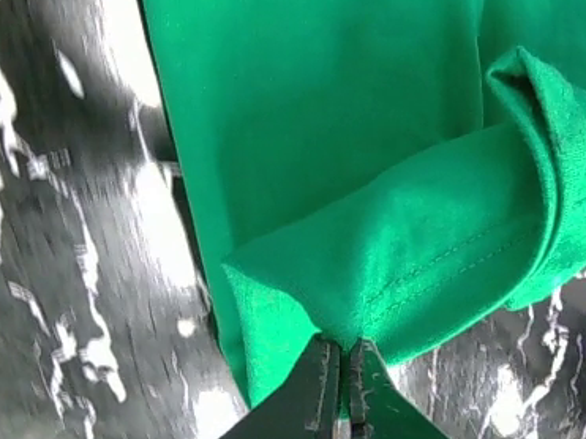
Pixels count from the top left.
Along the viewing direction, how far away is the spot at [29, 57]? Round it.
18 cm.
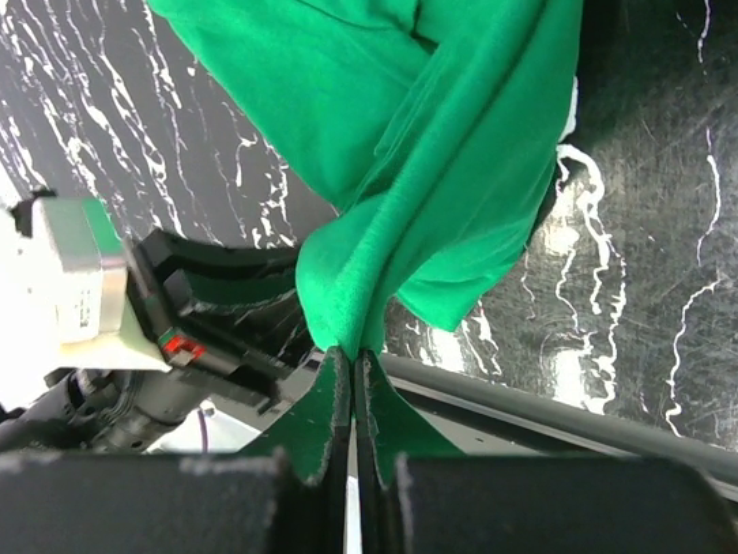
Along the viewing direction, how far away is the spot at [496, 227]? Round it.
20 cm.
